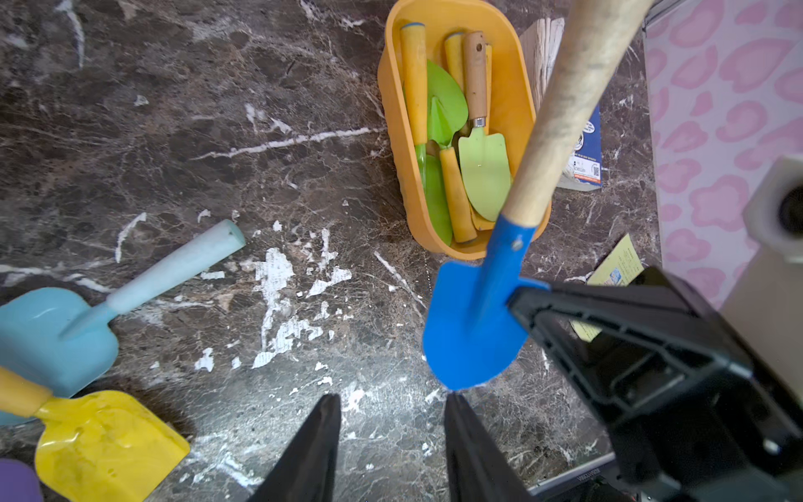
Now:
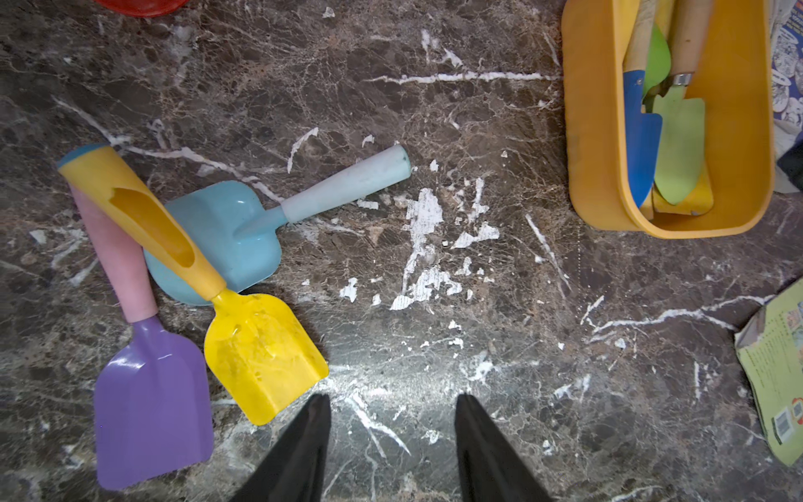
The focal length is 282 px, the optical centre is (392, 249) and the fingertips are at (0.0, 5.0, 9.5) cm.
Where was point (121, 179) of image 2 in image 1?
out of view
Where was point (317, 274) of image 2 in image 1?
[166, 354]
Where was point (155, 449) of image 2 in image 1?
out of view
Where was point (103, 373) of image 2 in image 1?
out of view
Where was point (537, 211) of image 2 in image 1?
[384, 246]
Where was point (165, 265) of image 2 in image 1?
out of view
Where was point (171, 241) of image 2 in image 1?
out of view
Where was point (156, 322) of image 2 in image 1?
out of view
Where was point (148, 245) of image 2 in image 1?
out of view
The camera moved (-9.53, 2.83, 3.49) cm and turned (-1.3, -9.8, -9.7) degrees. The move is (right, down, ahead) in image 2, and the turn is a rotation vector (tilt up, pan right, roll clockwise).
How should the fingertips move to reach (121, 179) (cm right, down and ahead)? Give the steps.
Match in image 1: out of view, so can't triangulate
Depth ~ 15.5 cm
Right of the camera ~ -14.9 cm
Down from the camera ~ -3.6 cm
Offset = (right, down, depth) - fingertips = (-14.9, -3.6, 15.5) - (0.0, 5.0, 9.5) = (-14.9, -8.6, 6.0) cm
Is that point where the fingertips would close? no
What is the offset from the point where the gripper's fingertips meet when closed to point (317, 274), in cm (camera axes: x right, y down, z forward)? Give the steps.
Match in image 1: (166, 354)
Lens distortion: small
Without the rotation = (166, 354) rotated by (1.3, 9.8, 9.7) degrees = (226, 304)
Disparity in x = 226 - 317 = -91 px
Pixels from centre = 226 - 392 = -166 px
Depth = (focal length * move right - pixels from centre * move ahead) / disparity = (282 * (-9.53) - (-166) * 3.49) / (-91) = (-2687.46 - (-579.34)) / (-91) = -2108.12 / (-91) = 23.2 cm
Right of the camera ~ -6.2 cm
Down from the camera ~ 1.9 cm
Offset = (right, down, depth) - fingertips = (-6.2, 1.9, 23.2) - (0.0, 5.0, 9.5) = (-6.2, -3.1, 13.7) cm
Is that point where the fingertips would close? no
